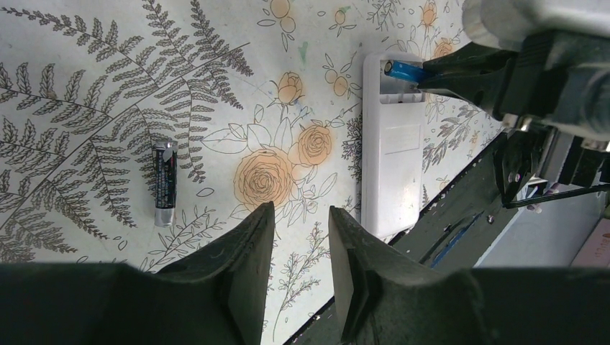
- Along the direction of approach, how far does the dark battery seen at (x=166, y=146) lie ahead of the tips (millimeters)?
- 21 mm.
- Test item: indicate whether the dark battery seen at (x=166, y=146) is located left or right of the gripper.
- Left.
